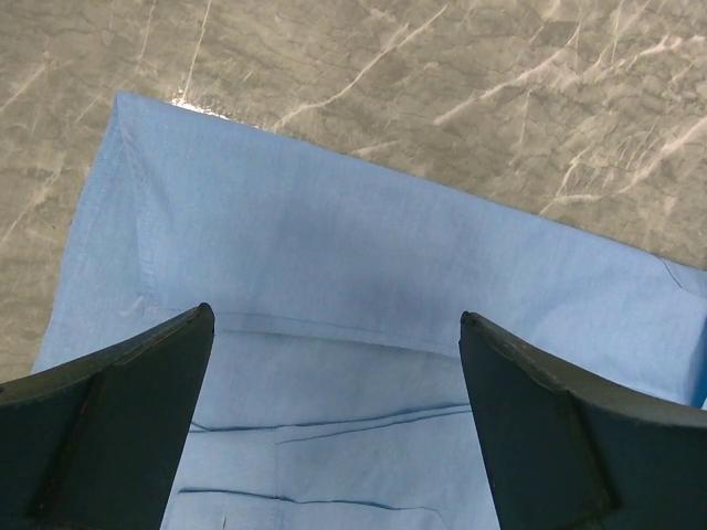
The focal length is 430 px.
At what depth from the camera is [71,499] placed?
7.7 centimetres

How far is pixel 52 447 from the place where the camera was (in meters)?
0.07

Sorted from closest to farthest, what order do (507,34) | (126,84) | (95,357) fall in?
(95,357) → (126,84) → (507,34)

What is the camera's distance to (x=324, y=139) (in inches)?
8.56

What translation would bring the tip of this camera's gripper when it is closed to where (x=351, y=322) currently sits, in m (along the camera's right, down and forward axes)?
(0.006, 0.012, 0.081)

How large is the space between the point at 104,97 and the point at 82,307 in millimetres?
100

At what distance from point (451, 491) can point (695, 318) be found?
18.3 centimetres

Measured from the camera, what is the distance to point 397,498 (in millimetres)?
249

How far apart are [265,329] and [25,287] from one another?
0.377ft

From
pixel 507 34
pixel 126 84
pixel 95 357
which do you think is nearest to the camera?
pixel 95 357

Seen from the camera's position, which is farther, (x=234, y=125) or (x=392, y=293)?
(x=392, y=293)

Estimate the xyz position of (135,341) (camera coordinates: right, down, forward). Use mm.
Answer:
(-55, 19, 108)

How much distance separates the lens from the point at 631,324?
10.00 inches

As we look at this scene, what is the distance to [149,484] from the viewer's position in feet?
0.35

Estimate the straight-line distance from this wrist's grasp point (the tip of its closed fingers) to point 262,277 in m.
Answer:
0.08

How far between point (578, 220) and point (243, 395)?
0.21 meters

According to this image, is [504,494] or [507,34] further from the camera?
[507,34]

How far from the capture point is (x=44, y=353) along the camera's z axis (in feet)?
0.68

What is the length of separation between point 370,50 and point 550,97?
0.10 m

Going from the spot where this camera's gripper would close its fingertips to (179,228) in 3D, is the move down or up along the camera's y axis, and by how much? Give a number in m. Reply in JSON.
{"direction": "up", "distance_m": 0.037}

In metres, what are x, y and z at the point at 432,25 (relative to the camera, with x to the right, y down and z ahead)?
(0.041, -0.123, 0.218)

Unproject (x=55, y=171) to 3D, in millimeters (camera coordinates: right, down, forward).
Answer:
(-138, -45, 199)

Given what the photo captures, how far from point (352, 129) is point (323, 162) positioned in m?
0.02

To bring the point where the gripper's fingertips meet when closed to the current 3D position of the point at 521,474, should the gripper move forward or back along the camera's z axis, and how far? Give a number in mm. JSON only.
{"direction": "back", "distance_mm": 54}

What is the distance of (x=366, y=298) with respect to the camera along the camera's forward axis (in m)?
0.23

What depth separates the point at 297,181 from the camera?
21.6 cm
